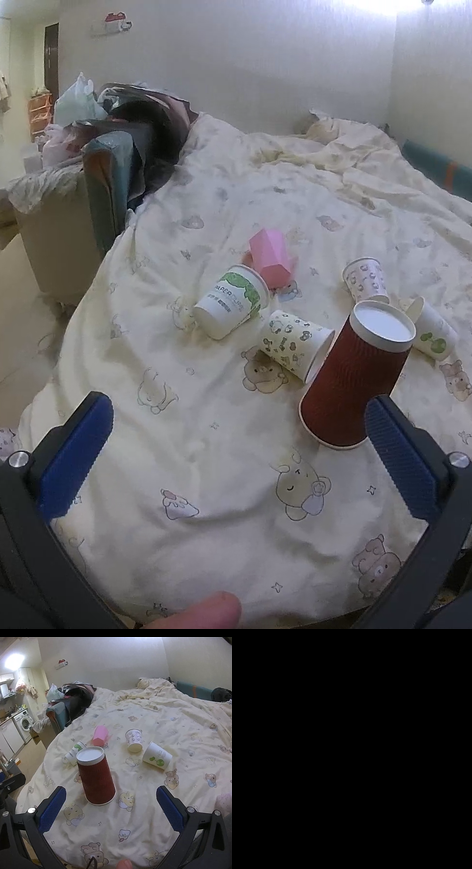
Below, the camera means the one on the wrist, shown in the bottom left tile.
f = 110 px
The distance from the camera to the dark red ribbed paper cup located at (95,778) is 222 millimeters.
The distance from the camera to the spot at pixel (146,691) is 1173 millimeters.
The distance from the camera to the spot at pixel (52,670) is 1222 millimeters.
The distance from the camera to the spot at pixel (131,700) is 1091 millimeters.
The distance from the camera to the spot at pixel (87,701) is 1204 millimeters.
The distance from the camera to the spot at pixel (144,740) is 457 millimeters.
